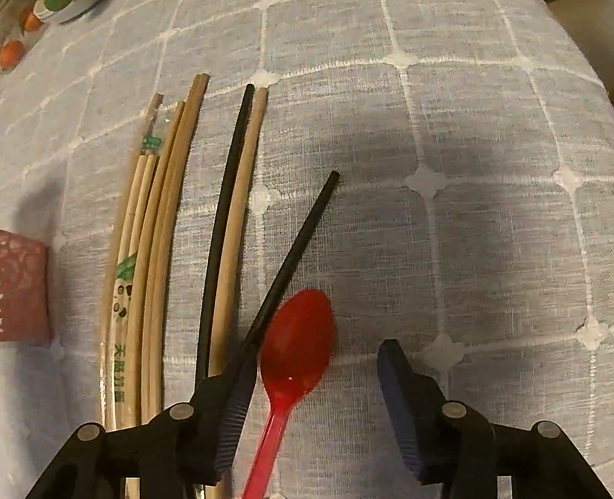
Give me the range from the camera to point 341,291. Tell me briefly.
Point 341,291 sits about 12.8 centimetres away.
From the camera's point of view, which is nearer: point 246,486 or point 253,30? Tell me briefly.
Point 246,486, it seems.
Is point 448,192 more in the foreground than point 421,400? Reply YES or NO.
NO
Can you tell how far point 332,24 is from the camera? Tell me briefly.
It's roughly 15.4 centimetres from the lens.
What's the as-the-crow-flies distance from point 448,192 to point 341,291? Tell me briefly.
Estimated: 6.1 centimetres.
